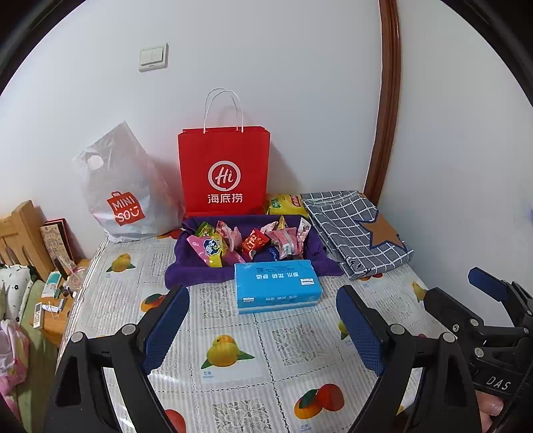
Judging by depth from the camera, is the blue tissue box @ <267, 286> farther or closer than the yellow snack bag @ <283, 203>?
Closer.
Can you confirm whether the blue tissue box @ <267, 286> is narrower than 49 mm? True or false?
False.
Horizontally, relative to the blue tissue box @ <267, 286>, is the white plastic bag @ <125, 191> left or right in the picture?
Left.
